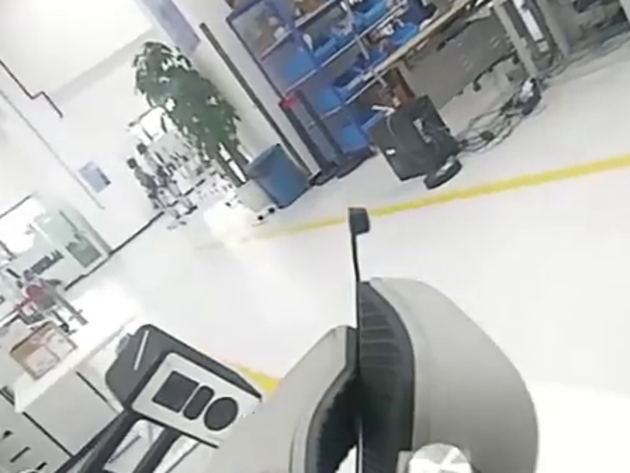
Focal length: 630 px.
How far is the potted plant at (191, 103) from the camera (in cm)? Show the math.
Actual span ≈ 113.0 cm
Endpoints: (138, 54), (241, 150)
Span in pixels = √((241 - 138)² + (150 - 54)²) = 141 px
Distance from the camera = focal length · actual span / span in pixels = 630 · 113.0 / 141 = 504.9 cm
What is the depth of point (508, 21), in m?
3.827
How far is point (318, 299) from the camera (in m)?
3.363
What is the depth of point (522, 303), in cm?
214.0
